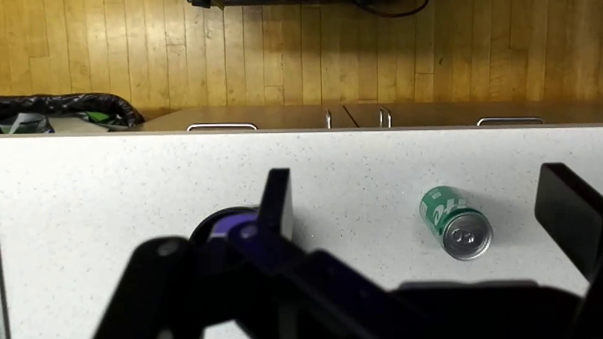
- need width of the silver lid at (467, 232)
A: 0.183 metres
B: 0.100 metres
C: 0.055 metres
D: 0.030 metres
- C: 0.055 metres
